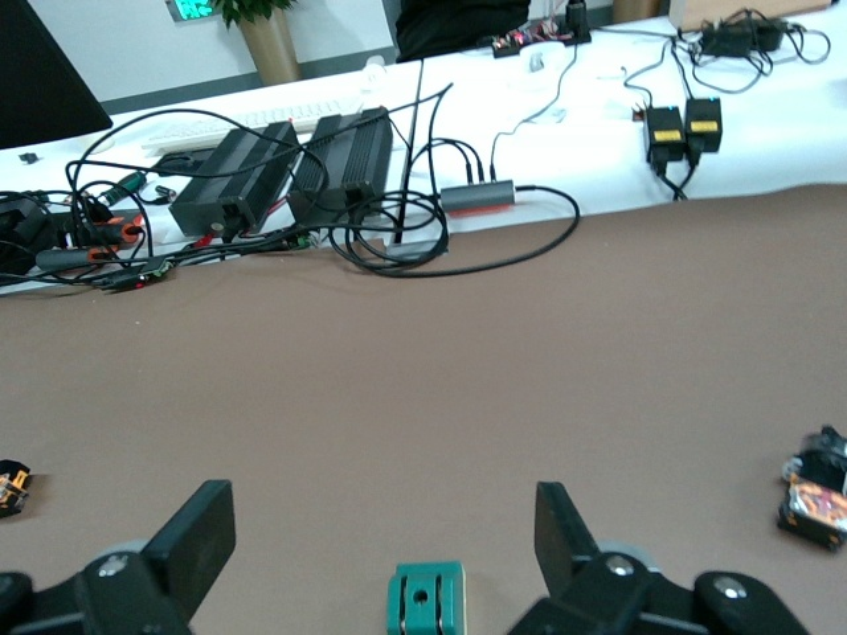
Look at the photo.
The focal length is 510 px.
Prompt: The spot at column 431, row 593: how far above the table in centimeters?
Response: ~4.7 centimeters

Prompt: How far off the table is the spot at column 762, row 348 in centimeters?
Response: ~0.0 centimeters

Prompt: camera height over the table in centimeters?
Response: ~36.9 centimeters

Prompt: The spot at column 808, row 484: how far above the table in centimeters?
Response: ~3.1 centimeters

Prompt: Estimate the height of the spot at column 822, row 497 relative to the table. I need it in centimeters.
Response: ~3.1 centimeters

